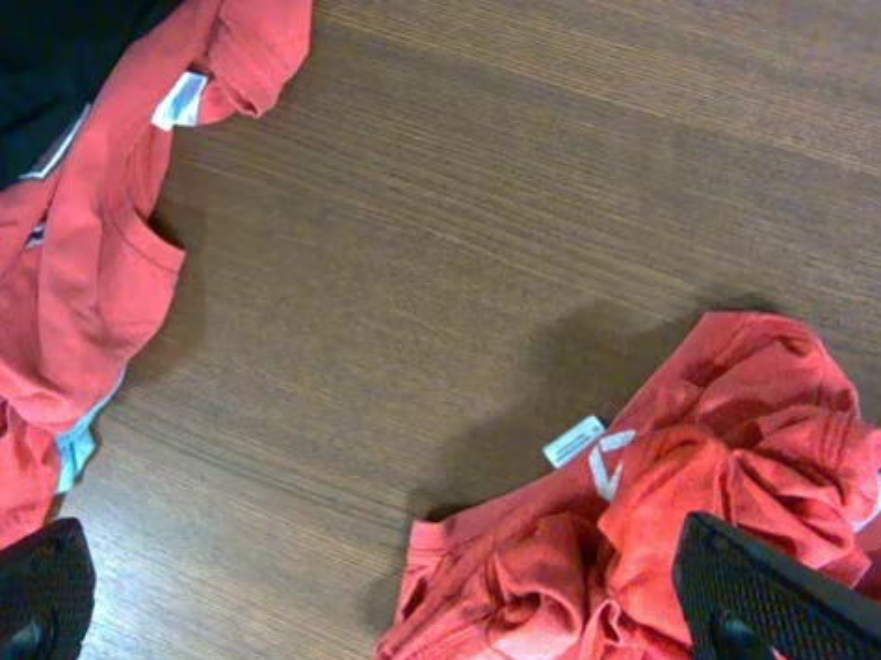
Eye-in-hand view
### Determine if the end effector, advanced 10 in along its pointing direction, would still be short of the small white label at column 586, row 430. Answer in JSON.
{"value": false}

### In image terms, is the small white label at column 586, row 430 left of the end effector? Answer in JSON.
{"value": false}

